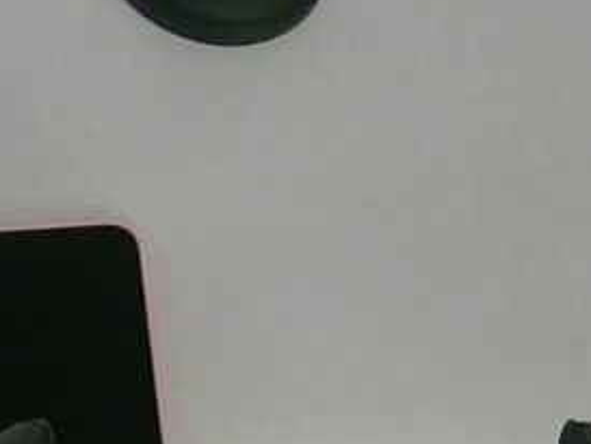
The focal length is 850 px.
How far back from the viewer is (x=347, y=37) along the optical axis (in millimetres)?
429

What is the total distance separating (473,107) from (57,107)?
0.198m

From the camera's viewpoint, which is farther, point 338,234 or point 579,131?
point 579,131

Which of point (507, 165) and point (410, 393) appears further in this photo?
point (507, 165)

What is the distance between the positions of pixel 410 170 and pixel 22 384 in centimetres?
20.0

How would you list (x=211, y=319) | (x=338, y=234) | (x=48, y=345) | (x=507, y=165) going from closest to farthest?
(x=48, y=345)
(x=211, y=319)
(x=338, y=234)
(x=507, y=165)

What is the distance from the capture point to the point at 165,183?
0.380 metres

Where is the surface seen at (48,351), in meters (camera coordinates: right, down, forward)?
(-0.097, 0.051, 0.331)

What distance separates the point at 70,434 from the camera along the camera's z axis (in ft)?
1.052

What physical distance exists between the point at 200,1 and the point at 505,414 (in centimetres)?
23.2

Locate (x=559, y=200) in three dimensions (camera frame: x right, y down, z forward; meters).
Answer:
(0.130, -0.010, 0.421)

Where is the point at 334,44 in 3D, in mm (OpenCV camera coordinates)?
(19, -84, 426)

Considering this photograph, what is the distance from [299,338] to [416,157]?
0.357 ft

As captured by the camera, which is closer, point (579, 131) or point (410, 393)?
point (410, 393)

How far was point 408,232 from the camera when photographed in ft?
1.300

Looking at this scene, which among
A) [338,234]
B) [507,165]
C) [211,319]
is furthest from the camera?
[507,165]

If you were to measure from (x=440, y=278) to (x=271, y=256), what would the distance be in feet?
0.259

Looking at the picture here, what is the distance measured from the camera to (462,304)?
0.388 m

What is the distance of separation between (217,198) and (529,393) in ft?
0.545

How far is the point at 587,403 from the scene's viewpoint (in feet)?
1.256

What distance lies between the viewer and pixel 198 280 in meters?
0.366

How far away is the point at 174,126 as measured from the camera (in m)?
0.391

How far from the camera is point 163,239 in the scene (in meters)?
0.370
